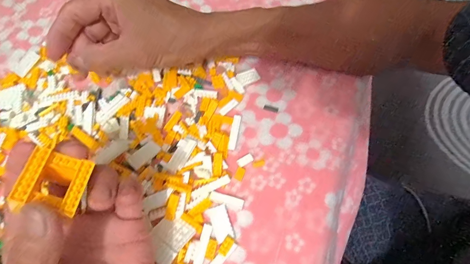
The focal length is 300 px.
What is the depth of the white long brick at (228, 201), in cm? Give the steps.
Edges: (209, 195), (243, 205)
Physical span ≈ 3.3 cm
Span in pixels = √((243 - 209)² + (205 - 195)²) = 35 px
Depth = focal length · physical span / span in pixels = 300 · 3.3 / 35 = 28.3 cm
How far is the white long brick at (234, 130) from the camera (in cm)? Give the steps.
Edges: (238, 114), (231, 150)
Physical span ≈ 3.8 cm
Span in pixels = √((238 - 231)² + (150 - 114)²) = 37 px
Depth = focal length · physical span / span in pixels = 300 · 3.8 / 37 = 30.8 cm
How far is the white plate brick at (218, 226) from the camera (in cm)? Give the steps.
Edges: (208, 208), (221, 243)
Physical span ≈ 3.3 cm
Span in pixels = √((221 - 208)² + (243 - 208)²) = 37 px
Depth = focal length · physical span / span in pixels = 300 · 3.3 / 37 = 26.8 cm
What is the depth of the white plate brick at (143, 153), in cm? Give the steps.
Edges: (130, 166), (158, 145)
Physical span ≈ 3.5 cm
Span in pixels = √((158 - 130)² + (166 - 145)²) = 35 px
Depth = focal length · physical span / span in pixels = 300 · 3.5 / 35 = 30.0 cm
